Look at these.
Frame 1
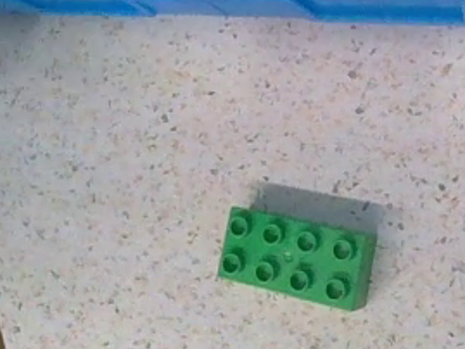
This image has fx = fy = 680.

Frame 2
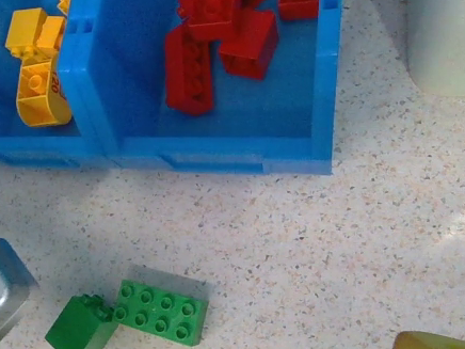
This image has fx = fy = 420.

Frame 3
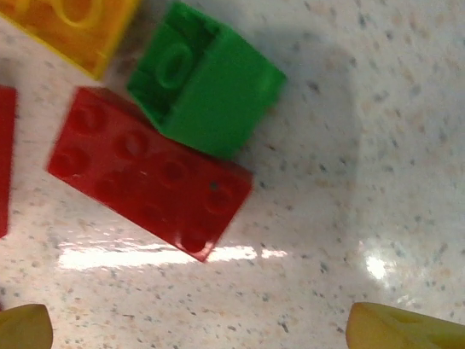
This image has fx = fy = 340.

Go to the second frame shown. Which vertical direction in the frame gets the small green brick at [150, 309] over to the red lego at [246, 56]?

up

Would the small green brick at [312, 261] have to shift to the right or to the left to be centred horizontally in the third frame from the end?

left

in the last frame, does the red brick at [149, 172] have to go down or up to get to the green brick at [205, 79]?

up

